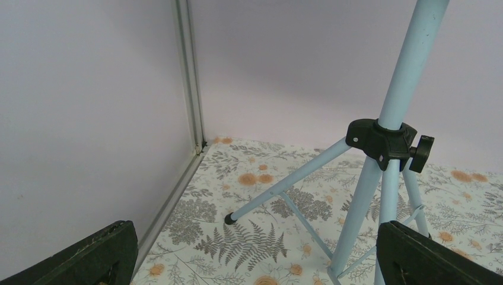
Q: Sideways adjustment for the tripod?
Options: right by 0.109m | left by 0.109m
A: right by 0.109m
Q: What forward distance along the approach axis separates the fingertips from the tripod?
Options: 0.135m | 0.599m | 0.284m | 0.064m
A: 0.135m
